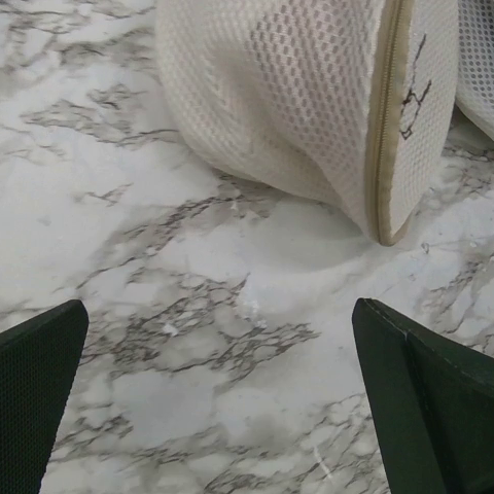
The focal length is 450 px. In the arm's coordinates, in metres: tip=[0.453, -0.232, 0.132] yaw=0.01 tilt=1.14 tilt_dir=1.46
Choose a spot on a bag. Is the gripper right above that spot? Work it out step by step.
Bag: pixel (308, 82)
Where the gripper would land: (175, 332)
Gap right in the picture ≈ 0.043 m
Gap up in the picture ≈ 0.104 m
Picture right, in the arm's axes = (cos(yaw), sin(yaw)) = (cos(0.01), sin(0.01)) = (1.000, 0.010)
Picture up, in the arm's axes = (-sin(yaw), cos(yaw)) = (-0.010, 1.000)
Move = gap right * picture right + gap up * picture up = 0.043 * (1.000, 0.010) + 0.104 * (-0.010, 1.000) = (0.042, 0.104) m
New position = tip + move = (0.453, -0.232) + (0.042, 0.104) = (0.495, -0.128) m
Distance to move = sqrt(0.042^2 + 0.104^2) = 0.112 m
Lined up (within 0.02 m)? 0.112 >= 0.02, so no
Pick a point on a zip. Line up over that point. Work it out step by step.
Zip: pixel (389, 72)
Where the gripper would land: (175, 332)
Gap right in the picture ≈ 0.065 m
Gap up in the picture ≈ 0.092 m
Picture right, in the arm's axes = (cos(yaw), sin(yaw)) = (cos(0.01), sin(0.01)) = (1.000, 0.010)
Picture up, in the arm's axes = (-sin(yaw), cos(yaw)) = (-0.010, 1.000)
Move = gap right * picture right + gap up * picture up = 0.065 * (1.000, 0.010) + 0.092 * (-0.010, 1.000) = (0.064, 0.093) m
New position = tip + move = (0.453, -0.232) + (0.064, 0.093) = (0.517, -0.139) m
Distance to move = sqrt(0.064^2 + 0.093^2) = 0.113 m
Lined up before moving (within 0.02 m)? 0.113 >= 0.02, so no
